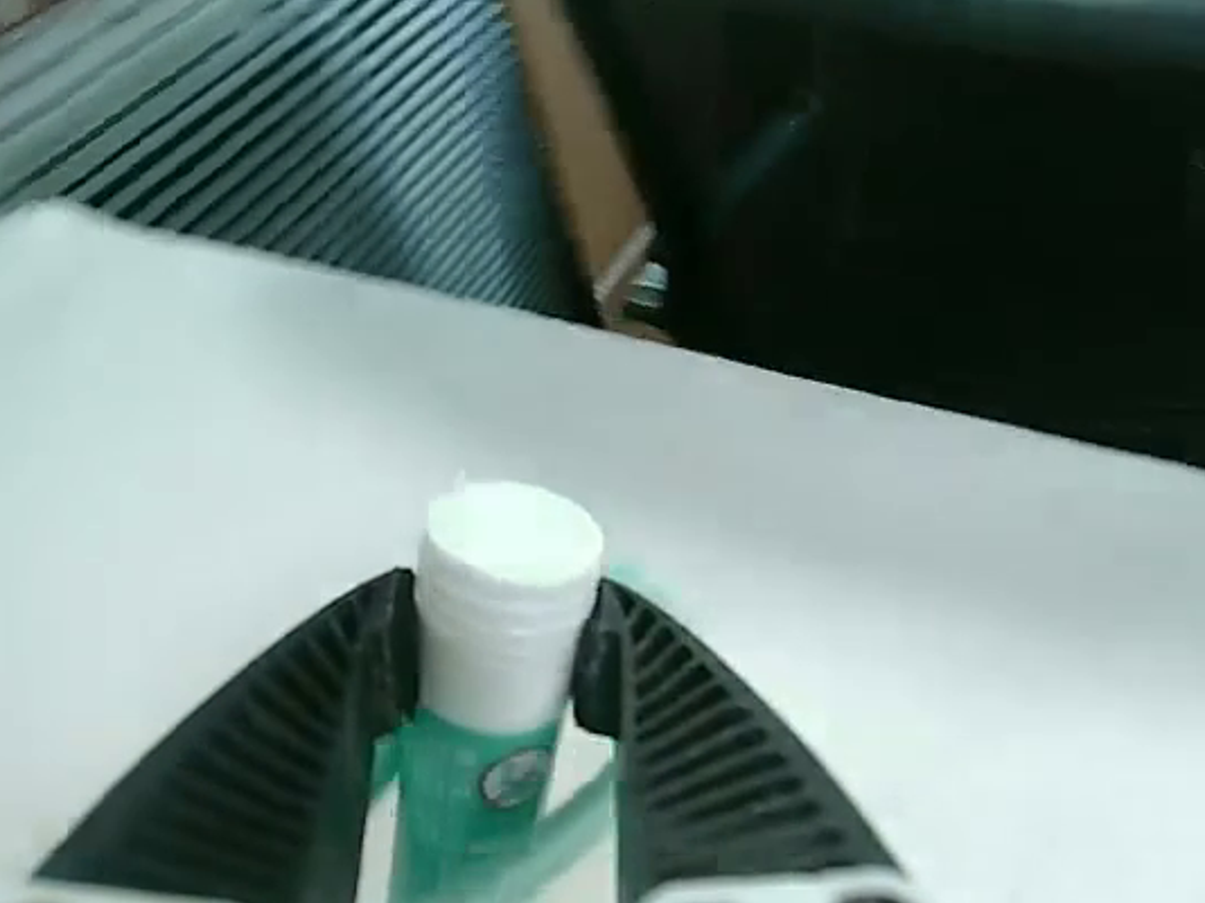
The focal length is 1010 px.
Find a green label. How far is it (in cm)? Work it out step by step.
Position in the image: (472, 788)
Endpoints: (400, 813), (533, 824)
Size in pixels = sqrt((533 - 400)**2 + (824 - 813)**2) = 133 px
True size ~ 1.9 cm
Distance from the camera = focal length * true size / size in pixels = 1010 * 1.9 / 133 = 14.4 cm
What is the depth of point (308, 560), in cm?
39.8
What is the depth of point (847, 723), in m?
0.33
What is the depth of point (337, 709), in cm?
10.8
